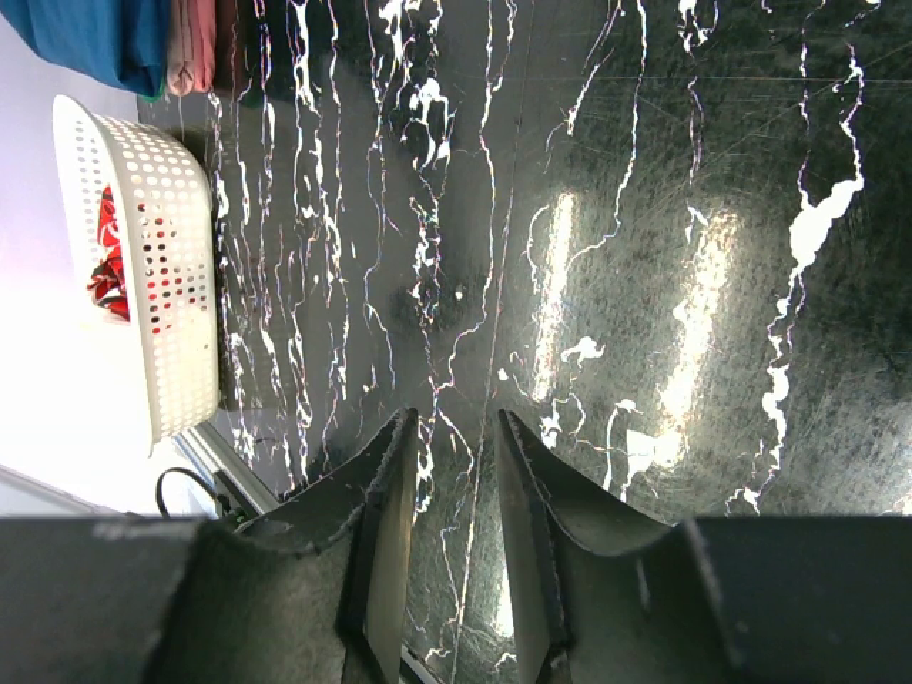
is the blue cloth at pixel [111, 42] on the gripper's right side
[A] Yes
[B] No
[B]
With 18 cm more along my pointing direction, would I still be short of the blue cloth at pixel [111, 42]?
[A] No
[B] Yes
[B]
